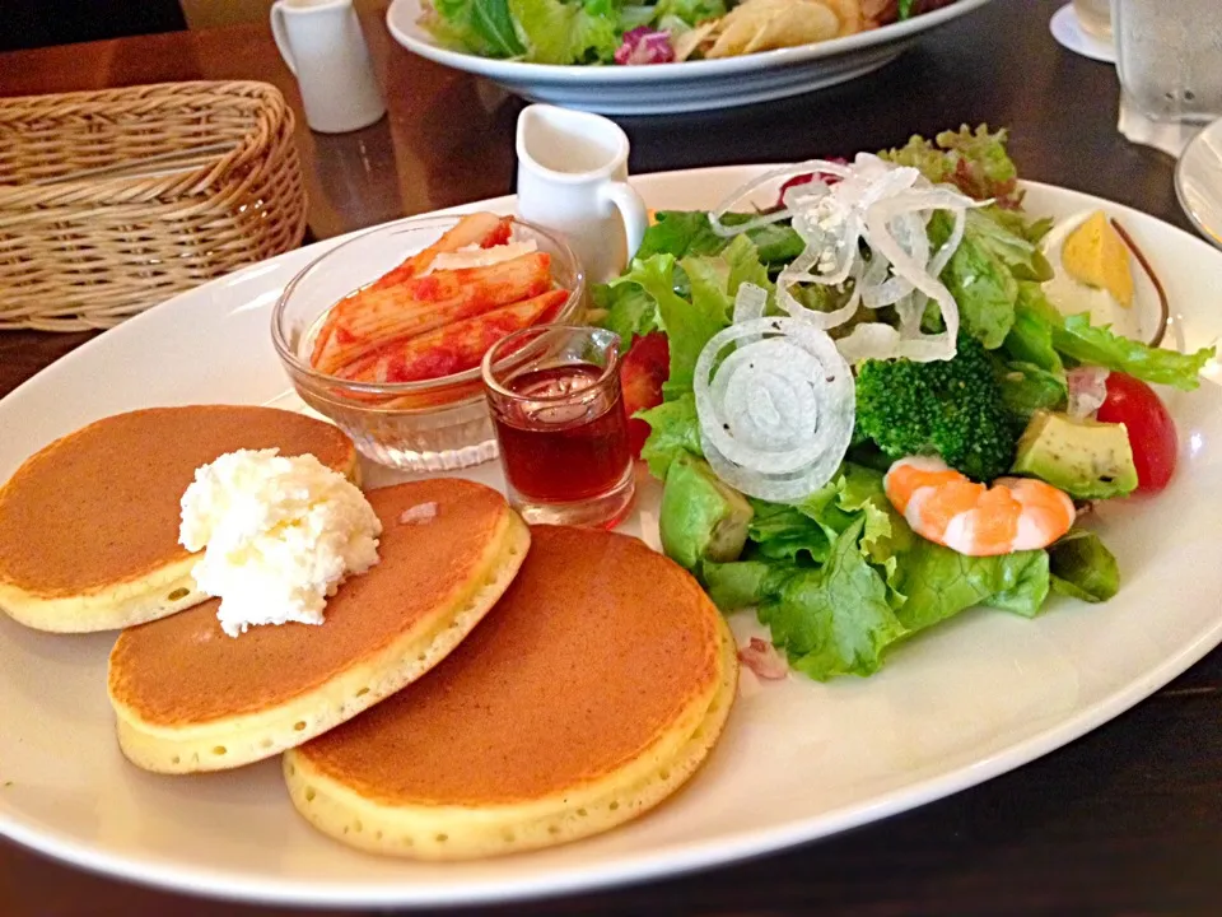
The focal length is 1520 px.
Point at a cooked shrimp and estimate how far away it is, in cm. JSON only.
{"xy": [978, 507], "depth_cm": 33.9}
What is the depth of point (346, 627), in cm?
33.5
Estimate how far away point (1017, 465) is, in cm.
35.5
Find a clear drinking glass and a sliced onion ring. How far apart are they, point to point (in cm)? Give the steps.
Clear drinking glass: pixel (561, 424), depth ≈ 37.2 cm
Sliced onion ring: pixel (774, 408), depth ≈ 36.1 cm
Offset across the image ≈ 5.1 cm
Depth offset = 37.2 − 36.1 = 1.1 cm
Straight-line distance = √(offset across the image² + depth offset²) = √(5.1² + 1.1²) = 5.2 cm
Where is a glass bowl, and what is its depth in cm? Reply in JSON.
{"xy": [401, 405], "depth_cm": 39.6}
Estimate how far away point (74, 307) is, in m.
0.476
